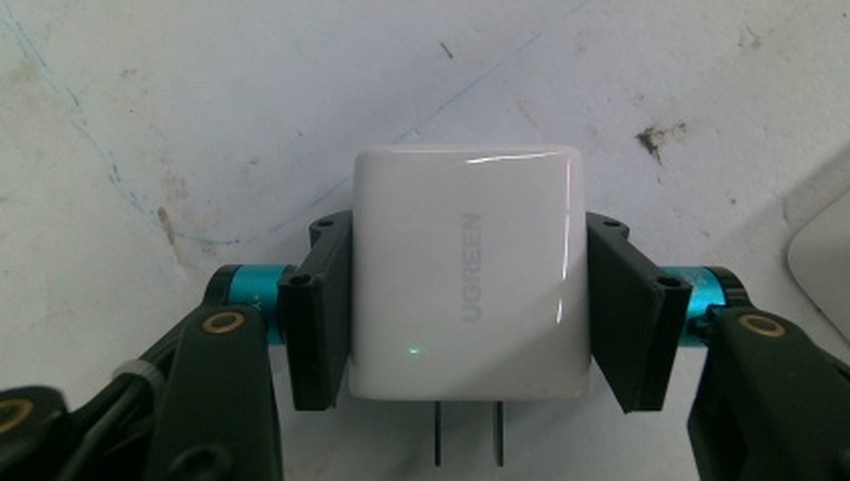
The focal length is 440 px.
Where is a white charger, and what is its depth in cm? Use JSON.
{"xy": [470, 333], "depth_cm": 8.0}
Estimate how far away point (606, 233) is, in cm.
8.3
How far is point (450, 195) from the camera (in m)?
0.082
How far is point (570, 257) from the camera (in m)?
0.081
